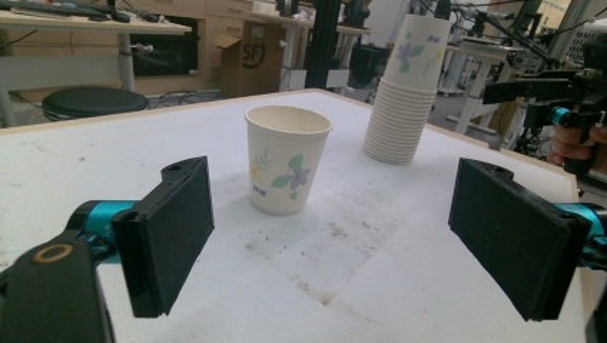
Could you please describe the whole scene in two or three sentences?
A paper cup with a floral design stands on a scuffed white tabletop between two black gripper jaws, with a tall stack of similar cups behind it to the right. The background looks like a workshop or lab, with tables, a dark stool, a cardboard box and various equipment. Part of another black device, with a hand on it, can be seen at the right edge.
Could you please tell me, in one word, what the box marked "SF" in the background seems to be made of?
Cardboard
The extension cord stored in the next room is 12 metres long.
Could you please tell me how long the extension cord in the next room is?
It is 12 metres long.
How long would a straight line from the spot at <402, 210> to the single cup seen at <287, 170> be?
approximately 13.6 cm
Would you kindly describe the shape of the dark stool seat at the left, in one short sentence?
The stool seat is round.
